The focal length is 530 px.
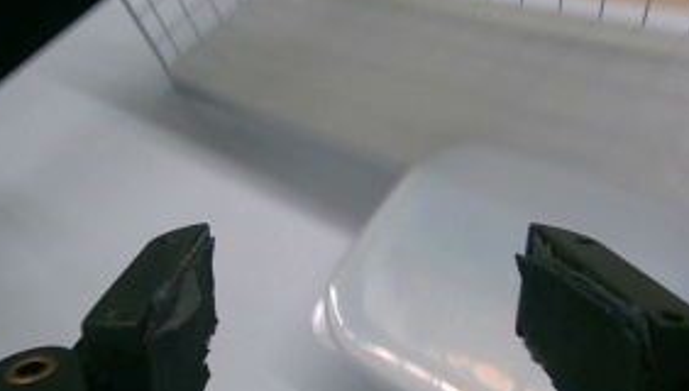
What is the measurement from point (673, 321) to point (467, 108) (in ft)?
0.878

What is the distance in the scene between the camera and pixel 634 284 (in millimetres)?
78

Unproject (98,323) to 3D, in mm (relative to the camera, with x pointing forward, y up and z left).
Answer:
(66, -16, 32)

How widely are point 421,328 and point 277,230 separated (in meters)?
0.150

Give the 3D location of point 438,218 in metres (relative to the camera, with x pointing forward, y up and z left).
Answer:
(0.222, -0.010, -0.039)

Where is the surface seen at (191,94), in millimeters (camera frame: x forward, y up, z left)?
(431, 82, 124)

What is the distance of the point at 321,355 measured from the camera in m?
0.267

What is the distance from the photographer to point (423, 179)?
237 mm

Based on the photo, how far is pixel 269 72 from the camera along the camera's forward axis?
401 millimetres

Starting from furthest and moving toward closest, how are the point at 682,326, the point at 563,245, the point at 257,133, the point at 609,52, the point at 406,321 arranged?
the point at 257,133
the point at 609,52
the point at 406,321
the point at 563,245
the point at 682,326

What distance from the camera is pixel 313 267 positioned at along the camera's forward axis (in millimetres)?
301

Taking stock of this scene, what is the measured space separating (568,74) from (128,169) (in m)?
0.308

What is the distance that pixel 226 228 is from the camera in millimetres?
335

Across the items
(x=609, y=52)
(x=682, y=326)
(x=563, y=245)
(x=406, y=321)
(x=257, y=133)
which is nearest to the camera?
(x=682, y=326)

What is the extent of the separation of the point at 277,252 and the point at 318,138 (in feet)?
0.273

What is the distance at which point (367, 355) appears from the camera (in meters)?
0.193

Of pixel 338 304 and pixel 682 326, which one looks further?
pixel 338 304

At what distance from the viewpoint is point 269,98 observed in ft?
1.254

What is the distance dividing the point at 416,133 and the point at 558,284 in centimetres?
24.2

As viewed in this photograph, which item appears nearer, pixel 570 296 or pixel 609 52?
pixel 570 296

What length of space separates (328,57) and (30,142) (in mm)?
270

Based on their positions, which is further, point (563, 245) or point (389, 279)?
point (389, 279)

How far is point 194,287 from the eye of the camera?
0.282 feet
